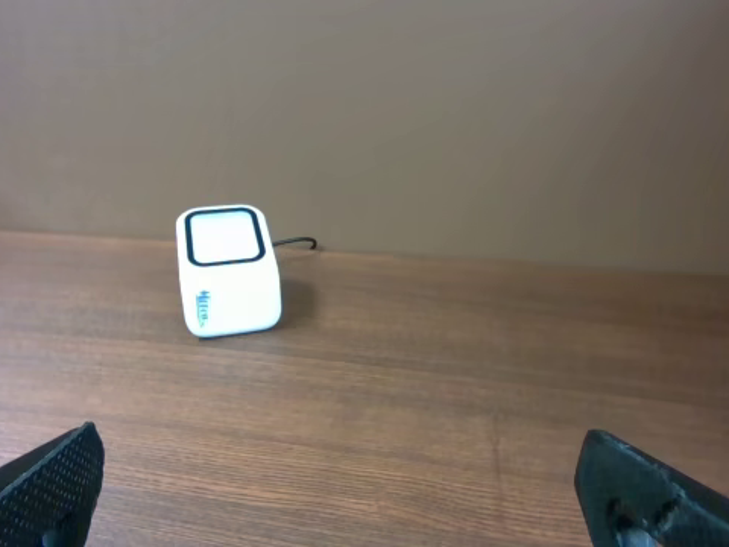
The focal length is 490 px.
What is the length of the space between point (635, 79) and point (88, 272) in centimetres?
63.3

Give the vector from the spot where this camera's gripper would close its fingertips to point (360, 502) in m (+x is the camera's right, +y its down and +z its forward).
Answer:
(0.002, 0.105, 0.206)

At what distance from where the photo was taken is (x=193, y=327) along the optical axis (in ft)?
1.454

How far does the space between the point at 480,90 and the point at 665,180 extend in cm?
22.9

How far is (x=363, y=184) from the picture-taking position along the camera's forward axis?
0.593 metres

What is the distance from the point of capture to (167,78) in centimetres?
55.9

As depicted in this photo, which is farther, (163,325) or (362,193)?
(362,193)

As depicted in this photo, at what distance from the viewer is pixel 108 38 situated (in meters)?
0.545

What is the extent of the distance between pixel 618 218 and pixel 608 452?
1.842ft

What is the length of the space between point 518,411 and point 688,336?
0.731ft

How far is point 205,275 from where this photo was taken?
437 mm

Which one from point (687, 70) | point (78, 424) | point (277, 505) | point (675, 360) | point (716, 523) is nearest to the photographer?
point (716, 523)

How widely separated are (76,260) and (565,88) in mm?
595

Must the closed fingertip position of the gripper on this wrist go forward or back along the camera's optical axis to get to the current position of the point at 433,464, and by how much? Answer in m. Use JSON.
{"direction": "forward", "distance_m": 0.235}

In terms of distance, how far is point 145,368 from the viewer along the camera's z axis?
16.05 inches

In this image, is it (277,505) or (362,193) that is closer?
(277,505)

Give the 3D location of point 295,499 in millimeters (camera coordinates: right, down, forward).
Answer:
(-43, 138, 300)

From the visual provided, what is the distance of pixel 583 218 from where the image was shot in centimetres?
58.5

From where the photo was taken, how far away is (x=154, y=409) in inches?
14.30

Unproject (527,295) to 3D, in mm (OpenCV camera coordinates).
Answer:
(176, 24, 544)

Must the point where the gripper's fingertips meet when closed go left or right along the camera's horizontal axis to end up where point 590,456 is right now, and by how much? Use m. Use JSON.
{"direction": "right", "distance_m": 0.047}

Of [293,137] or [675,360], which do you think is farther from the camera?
[293,137]

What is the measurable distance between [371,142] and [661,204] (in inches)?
13.20

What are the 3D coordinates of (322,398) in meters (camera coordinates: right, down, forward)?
(-0.033, 0.098, 0.384)

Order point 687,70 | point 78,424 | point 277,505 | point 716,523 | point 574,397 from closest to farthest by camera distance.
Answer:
point 716,523
point 277,505
point 78,424
point 574,397
point 687,70

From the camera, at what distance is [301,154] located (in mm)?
583

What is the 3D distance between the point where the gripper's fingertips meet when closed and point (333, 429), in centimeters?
27.3
